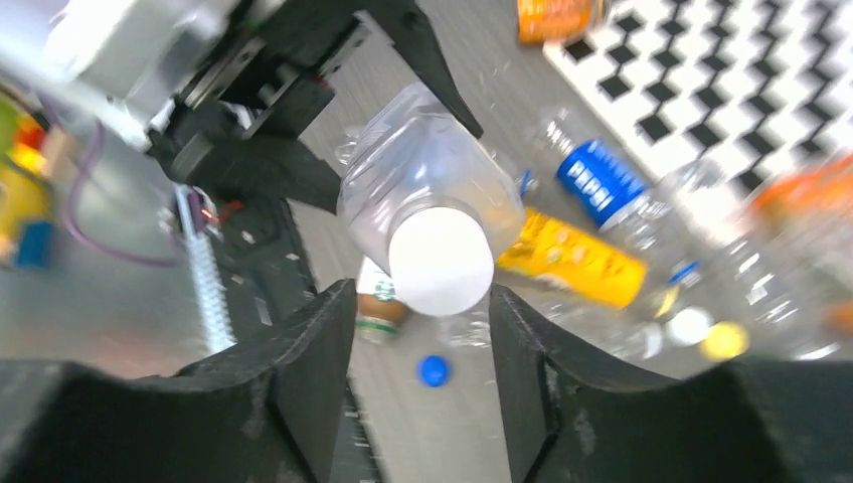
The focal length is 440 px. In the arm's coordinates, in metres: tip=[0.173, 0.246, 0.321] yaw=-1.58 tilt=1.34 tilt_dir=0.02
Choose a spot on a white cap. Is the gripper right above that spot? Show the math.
White cap: pixel (440, 252)
Where the gripper would land: (427, 311)
Offset right in the picture: about 0.006 m
Offset up in the picture: about 0.019 m
Picture right, in the arm's axes = (cos(yaw), sin(yaw)) = (cos(-1.58), sin(-1.58)) = (-0.009, -1.000)
Picture up, in the arm's axes = (-sin(yaw), cos(yaw)) = (1.000, -0.009)
Move = offset right * picture right + offset up * picture up = 0.006 * (-0.009, -1.000) + 0.019 * (1.000, -0.009) = (0.019, -0.006) m
New position = tip + move = (0.173, 0.246) + (0.019, -0.006) = (0.192, 0.240) m
Length of the move = sqrt(0.019^2 + (-0.006)^2) = 0.01992 m
Lined up (within 0.02 m)? 0.01992 < 0.02, so yes
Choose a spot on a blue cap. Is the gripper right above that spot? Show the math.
Blue cap: pixel (434, 369)
Where the gripper would land: (427, 311)
Offset right in the picture: about -0.027 m
Offset up in the picture: about 0.027 m (measured in the arm's xy plane; from this camera angle, the point appears below the landing spot)
Picture right, in the arm's axes = (cos(yaw), sin(yaw)) = (cos(-1.58), sin(-1.58)) = (-0.009, -1.000)
Picture up, in the arm's axes = (-sin(yaw), cos(yaw)) = (1.000, -0.009)
Move = offset right * picture right + offset up * picture up = -0.027 * (-0.009, -1.000) + 0.027 * (1.000, -0.009) = (0.027, 0.027) m
New position = tip + move = (0.173, 0.246) + (0.027, 0.027) = (0.200, 0.273) m
Length of the move = sqrt(0.027^2 + 0.027^2) = 0.038 m
Lined up (within 0.02 m)? 0.038 >= 0.02, so no
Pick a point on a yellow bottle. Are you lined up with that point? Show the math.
Yellow bottle: pixel (558, 254)
Where the gripper would land: (427, 311)
Offset right in the picture: about 0.094 m
Offset up in the picture: about 0.116 m
Picture right, in the arm's axes = (cos(yaw), sin(yaw)) = (cos(-1.58), sin(-1.58)) = (-0.009, -1.000)
Picture up, in the arm's axes = (-sin(yaw), cos(yaw)) = (1.000, -0.009)
Move = offset right * picture right + offset up * picture up = 0.094 * (-0.009, -1.000) + 0.116 * (1.000, -0.009) = (0.115, -0.095) m
New position = tip + move = (0.173, 0.246) + (0.115, -0.095) = (0.288, 0.151) m
Length of the move = sqrt(0.115^2 + (-0.095)^2) = 0.149 m
Lined up (within 0.02 m)? 0.149 >= 0.02, so no
